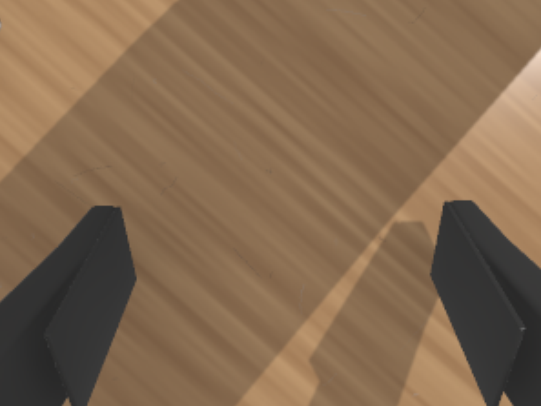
Question: What's the depth of pixel <412, 206> in this frame, in mm? Number only.
Answer: 123

Question: Estimate the distance between the camera and pixel <172, 99>. [mm] Number only.
Answer: 123

Question: From the camera, how far is pixel <478, 152>, in mm? Number only.
Answer: 122

Question: Please tell me the depth of pixel <230, 26> as seen from the camera. [mm] Number only.
Answer: 121

Question: What's the camera depth reading for pixel <204, 341>, in mm? Number only.
Answer: 127

Question: Based on this photo, what's the distance between pixel <412, 206> and pixel <10, 55>, in mm? Number only.
Answer: 116

Question: How far away from the viewer does pixel <10, 55> sit, in mm? Number only.
Answer: 123

